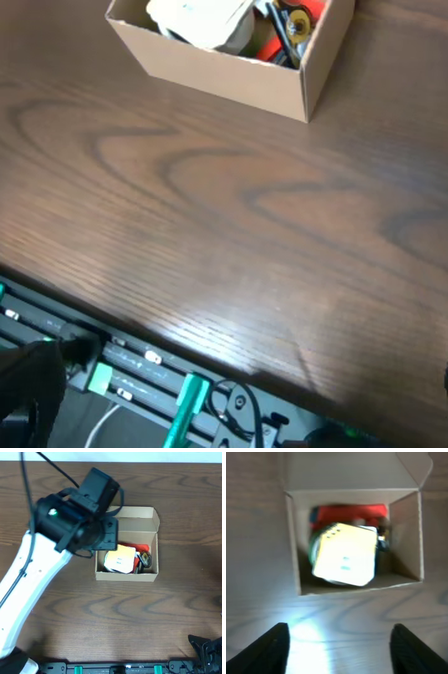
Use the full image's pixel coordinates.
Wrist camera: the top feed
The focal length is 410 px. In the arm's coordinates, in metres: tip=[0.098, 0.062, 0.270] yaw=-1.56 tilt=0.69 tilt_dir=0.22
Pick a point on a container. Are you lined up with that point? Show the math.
Container: pixel (233, 64)
Spot straight below the gripper: (306, 334)
Gap right in the image ≈ -0.053 m
Gap up in the image ≈ 0.228 m
Image right, in the arm's axes = (cos(yaw), sin(yaw)) = (cos(-1.56), sin(-1.56)) = (0.011, -1.000)
Image up, in the arm's axes = (-sin(yaw), cos(yaw)) = (1.000, 0.011)
Move = gap right * image right + gap up * image up = -0.053 * (0.011, -1.000) + 0.228 * (1.000, 0.011) = (0.227, 0.056) m
New position = tip + move = (0.098, 0.062) + (0.227, 0.056) = (0.325, 0.118) m
Length of the move = sqrt(0.227^2 + 0.056^2) = 0.234 m
Lined up (within 0.02 m)? 0.234 >= 0.02, so no
